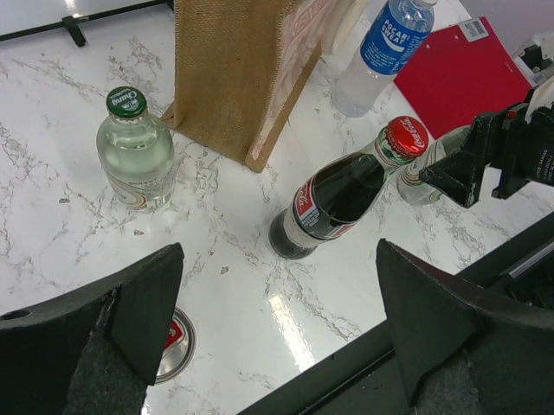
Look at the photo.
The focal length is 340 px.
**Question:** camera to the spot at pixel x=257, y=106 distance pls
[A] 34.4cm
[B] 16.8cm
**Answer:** [A]

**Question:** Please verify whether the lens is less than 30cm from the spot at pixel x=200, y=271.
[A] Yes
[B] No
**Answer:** [B]

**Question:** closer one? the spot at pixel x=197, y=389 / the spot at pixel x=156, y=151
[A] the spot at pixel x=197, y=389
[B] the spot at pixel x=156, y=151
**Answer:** [B]

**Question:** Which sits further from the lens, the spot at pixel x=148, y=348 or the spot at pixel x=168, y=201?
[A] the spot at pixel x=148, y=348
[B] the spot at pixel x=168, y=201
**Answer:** [B]

